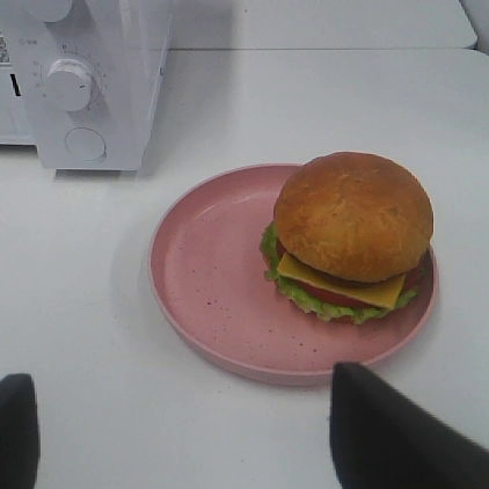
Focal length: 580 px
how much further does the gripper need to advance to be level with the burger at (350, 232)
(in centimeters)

25.3 centimeters

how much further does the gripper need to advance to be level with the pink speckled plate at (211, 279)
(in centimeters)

32.5 centimeters

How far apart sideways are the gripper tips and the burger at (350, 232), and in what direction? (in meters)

right 0.110 meters

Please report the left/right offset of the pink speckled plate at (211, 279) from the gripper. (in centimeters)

right 2.9 centimeters

